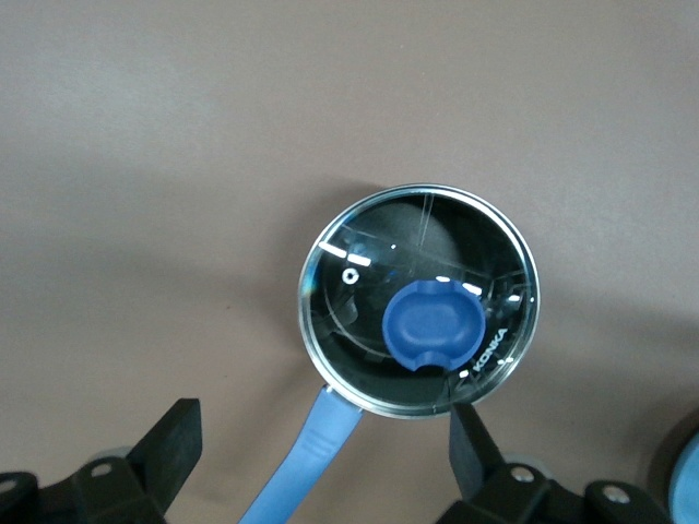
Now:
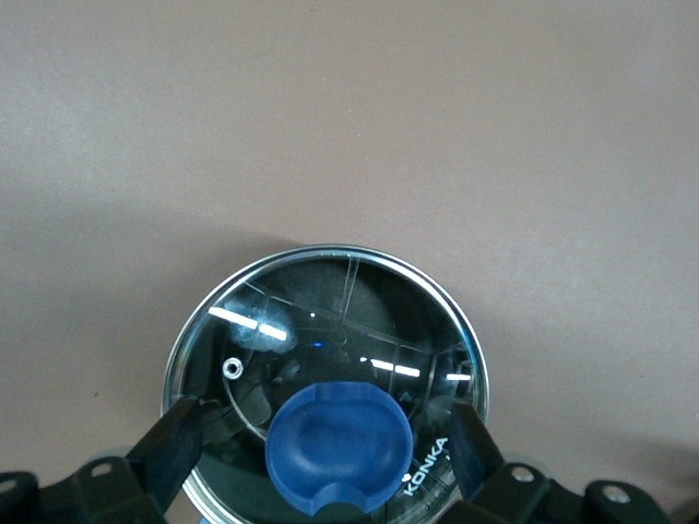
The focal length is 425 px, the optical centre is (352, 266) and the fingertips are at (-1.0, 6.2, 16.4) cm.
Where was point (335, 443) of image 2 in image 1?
[430, 323]
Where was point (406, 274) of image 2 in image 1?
[472, 203]
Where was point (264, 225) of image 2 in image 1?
[354, 172]
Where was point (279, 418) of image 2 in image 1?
[391, 305]
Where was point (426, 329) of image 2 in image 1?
[486, 257]
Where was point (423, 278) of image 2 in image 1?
[485, 206]
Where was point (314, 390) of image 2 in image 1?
[416, 284]
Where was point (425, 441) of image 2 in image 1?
[490, 330]
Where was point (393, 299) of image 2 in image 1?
[459, 232]
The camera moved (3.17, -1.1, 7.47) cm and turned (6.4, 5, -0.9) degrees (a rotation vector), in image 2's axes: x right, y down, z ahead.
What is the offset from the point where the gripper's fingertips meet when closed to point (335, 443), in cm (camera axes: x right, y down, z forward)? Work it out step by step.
Match in image 1: (430, 323)
Lens distortion: small
Without the rotation = (430, 323) rotated by (-6.4, -5, 0.9) degrees = (392, 372)
Disparity in y = 372 − 443 = -71 px
Pixels from centre = 372 − 266 = 106 px
Depth = (focal length × move down − pixels from centre × move ahead) ÷ disparity = (425 × (-1.1) − 106 × 7.47) ÷ (-71) = (-467.5 − 791.82) ÷ (-71) = -1259.32 ÷ (-71) = 17.7 cm
Right of the camera = (x − centre x) × depth ÷ focal length = (335 − 352) × 17.7 ÷ 425 = -0.7 cm
Down from the camera = (y − centre y) × depth ÷ focal length = (443 − 266) × 17.7 ÷ 425 = 7.4 cm
Offset = (right, down, depth) − fingertips = (-0.7, 7.4, 17.7) − (-1.0, 6.2, 16.4) = (0.3, 1.2, 1.3) cm
Between the fingers? maybe
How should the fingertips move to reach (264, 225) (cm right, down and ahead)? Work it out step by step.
Match in image 1: (354, 172)
Lens distortion: small
Without the rotation = (354, 172) rotated by (-6.4, -5, 0.9) degrees = (318, 220)
Disparity in x = 318 − 264 = 54 px
Pixels from centre = 318 − 352 = -34 px
Depth = (focal length × move right − pixels from centre × move ahead) ÷ disparity = (425 × 3.17 − (-34) × 7.47) ÷ 54 = (1347.25 − (-253.98)) ÷ 54 = 1601.23 ÷ 54 = 29.7 cm
Right of the camera = (x − centre x) × depth ÷ focal length = (264 − 352) × 29.7 ÷ 425 = -6.1 cm
Down from the camera = (y − centre y) × depth ÷ focal length = (225 − 266) × 29.7 ÷ 425 = -2.9 cm
Offset = (right, down, depth) − fingertips = (-6.1, -2.9, 29.7) − (-1.0, 6.2, 16.4) = (-5.1, -9.1, 13.3) cm
Between the fingers? no
